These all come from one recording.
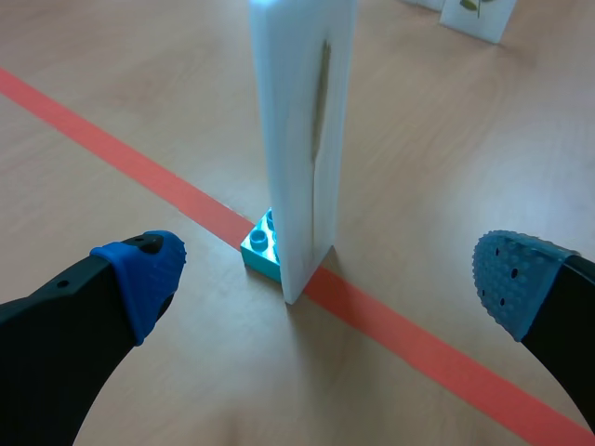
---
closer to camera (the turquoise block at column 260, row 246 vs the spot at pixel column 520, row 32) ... The turquoise block at column 260, row 246
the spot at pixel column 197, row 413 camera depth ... 0.160 m
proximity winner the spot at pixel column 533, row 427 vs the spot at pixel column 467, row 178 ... The spot at pixel column 533, row 427
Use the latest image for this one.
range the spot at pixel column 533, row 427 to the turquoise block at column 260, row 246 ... 0.146 m
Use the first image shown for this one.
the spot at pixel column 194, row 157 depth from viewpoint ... 0.242 m
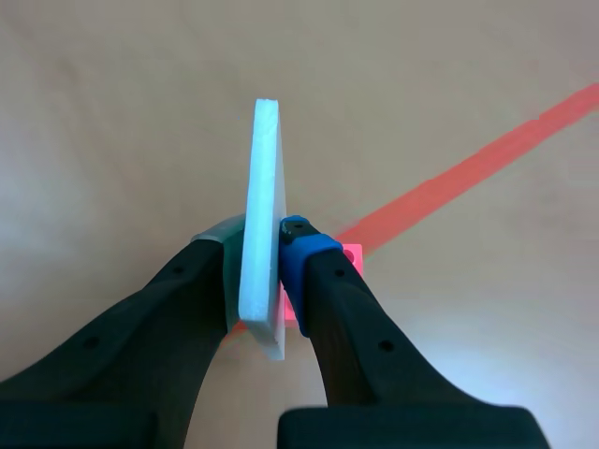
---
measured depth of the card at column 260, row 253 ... 0.093 m
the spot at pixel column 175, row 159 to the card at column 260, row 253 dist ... 0.174 m
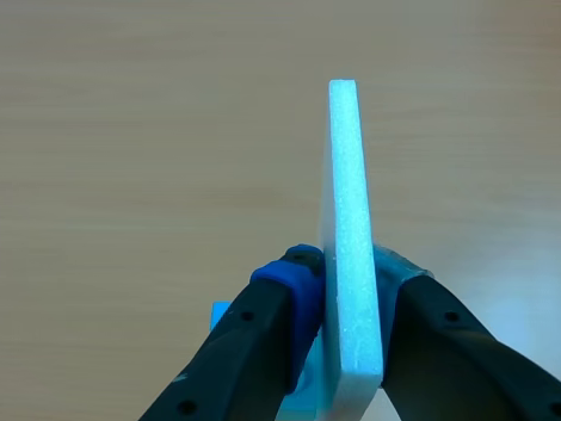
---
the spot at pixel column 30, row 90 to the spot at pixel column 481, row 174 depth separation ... 0.055 m
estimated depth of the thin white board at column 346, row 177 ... 0.100 m
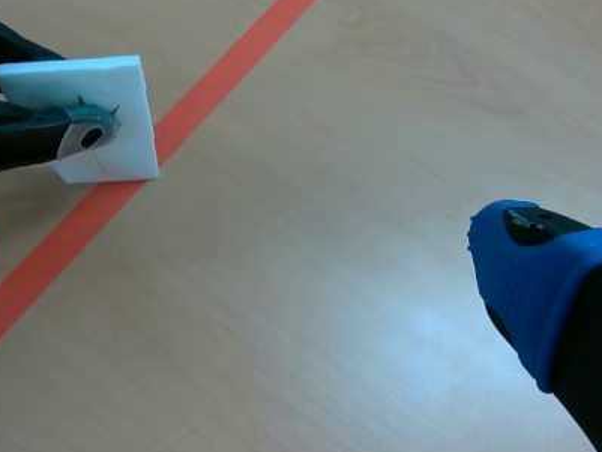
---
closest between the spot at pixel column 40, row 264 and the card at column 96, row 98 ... The card at column 96, row 98
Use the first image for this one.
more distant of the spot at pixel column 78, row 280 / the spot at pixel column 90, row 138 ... The spot at pixel column 90, row 138
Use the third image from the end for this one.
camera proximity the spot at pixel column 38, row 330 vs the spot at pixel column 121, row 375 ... The spot at pixel column 121, row 375
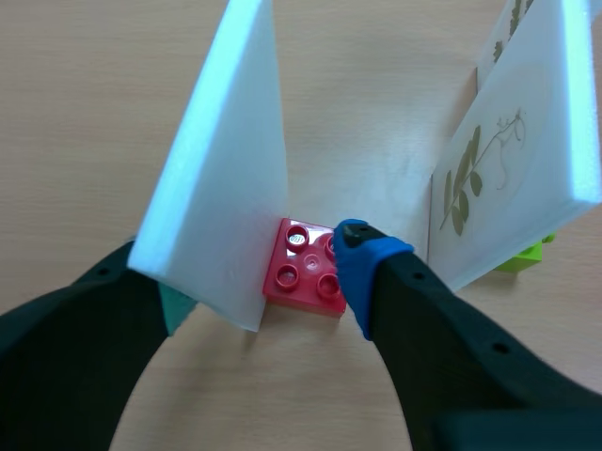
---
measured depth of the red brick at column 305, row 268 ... 0.155 m
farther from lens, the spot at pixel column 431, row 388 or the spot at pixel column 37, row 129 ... The spot at pixel column 37, row 129
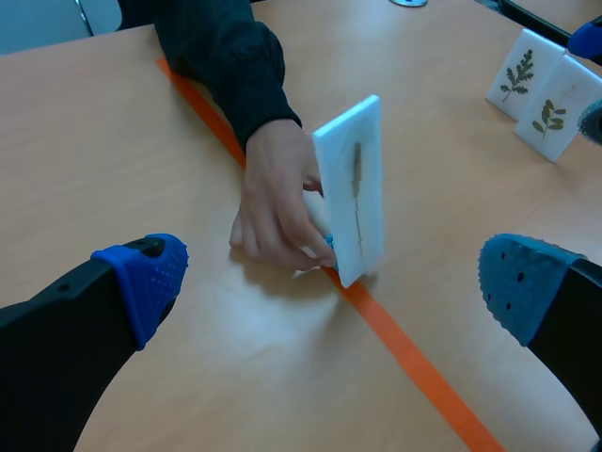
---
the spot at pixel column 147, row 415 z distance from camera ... 0.242 m
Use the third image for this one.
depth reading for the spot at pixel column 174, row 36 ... 0.359 m
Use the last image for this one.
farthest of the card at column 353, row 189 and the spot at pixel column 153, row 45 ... The spot at pixel column 153, row 45
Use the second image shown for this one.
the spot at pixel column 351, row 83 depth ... 0.297 m
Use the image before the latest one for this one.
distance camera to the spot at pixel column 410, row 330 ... 0.072 m
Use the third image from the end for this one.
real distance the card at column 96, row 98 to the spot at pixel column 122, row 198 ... 0.075 m
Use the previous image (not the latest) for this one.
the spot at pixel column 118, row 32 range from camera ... 0.228 m
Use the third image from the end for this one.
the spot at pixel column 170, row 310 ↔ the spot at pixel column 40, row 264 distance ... 0.072 m
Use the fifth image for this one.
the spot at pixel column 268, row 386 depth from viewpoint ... 0.148 m
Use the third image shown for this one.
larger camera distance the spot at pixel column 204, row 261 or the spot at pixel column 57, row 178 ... The spot at pixel column 57, row 178
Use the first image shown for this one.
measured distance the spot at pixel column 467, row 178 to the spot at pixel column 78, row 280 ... 0.223 m
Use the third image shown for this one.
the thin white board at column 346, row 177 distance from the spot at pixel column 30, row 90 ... 0.293 m
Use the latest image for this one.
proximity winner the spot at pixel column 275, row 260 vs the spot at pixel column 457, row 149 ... The spot at pixel column 275, row 260
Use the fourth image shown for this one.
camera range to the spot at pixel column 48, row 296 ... 0.290 m
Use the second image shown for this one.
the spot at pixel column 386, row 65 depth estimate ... 0.313 m
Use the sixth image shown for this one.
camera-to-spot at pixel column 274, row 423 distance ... 0.245 m
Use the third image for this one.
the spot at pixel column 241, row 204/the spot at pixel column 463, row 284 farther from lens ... The spot at pixel column 241, row 204
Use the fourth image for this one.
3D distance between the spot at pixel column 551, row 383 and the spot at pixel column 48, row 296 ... 0.256 m
